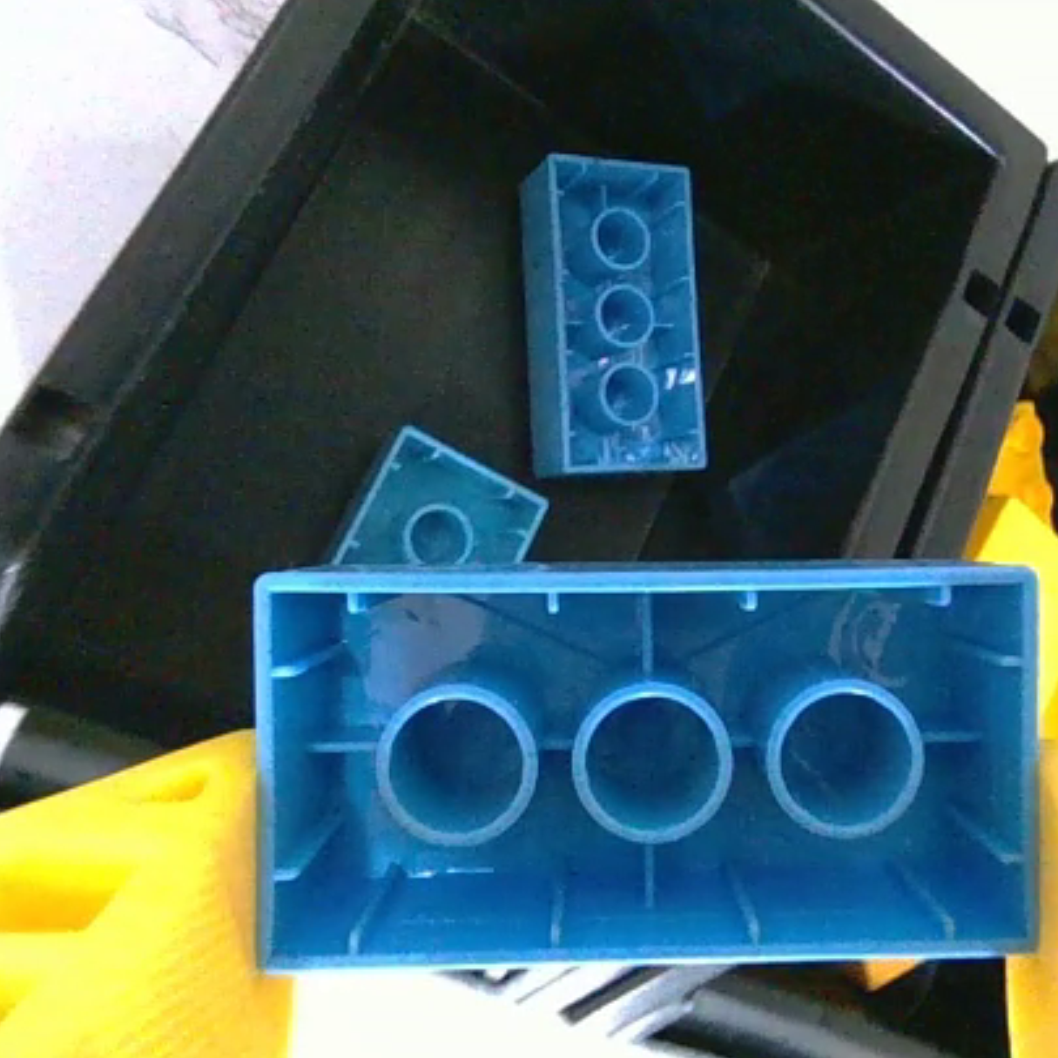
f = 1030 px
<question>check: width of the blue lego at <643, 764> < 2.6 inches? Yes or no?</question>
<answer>Yes.</answer>
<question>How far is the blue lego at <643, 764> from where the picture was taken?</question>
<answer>About 9.3 centimetres.</answer>
